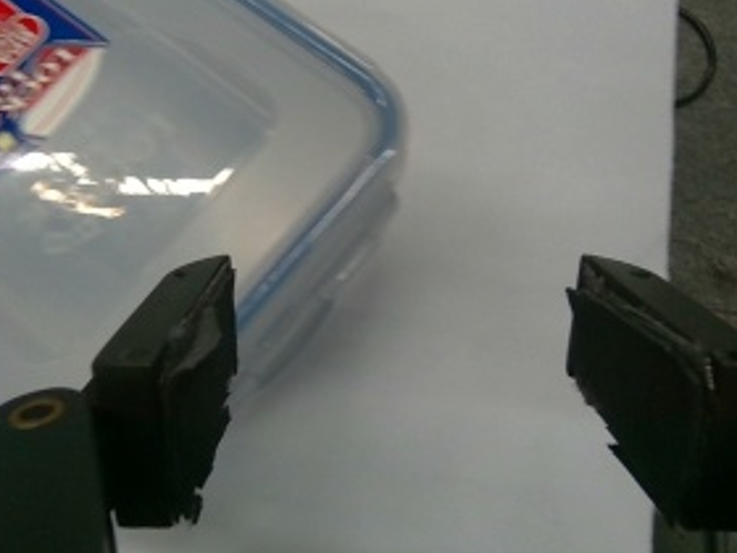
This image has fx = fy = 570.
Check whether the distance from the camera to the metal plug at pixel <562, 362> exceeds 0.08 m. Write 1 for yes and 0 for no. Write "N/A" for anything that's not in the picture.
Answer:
N/A
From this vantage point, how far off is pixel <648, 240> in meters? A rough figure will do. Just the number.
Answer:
0.20
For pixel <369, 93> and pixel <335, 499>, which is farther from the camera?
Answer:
pixel <335, 499>
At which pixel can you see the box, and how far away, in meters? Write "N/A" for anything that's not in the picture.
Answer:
<61, 172>, 0.14 m
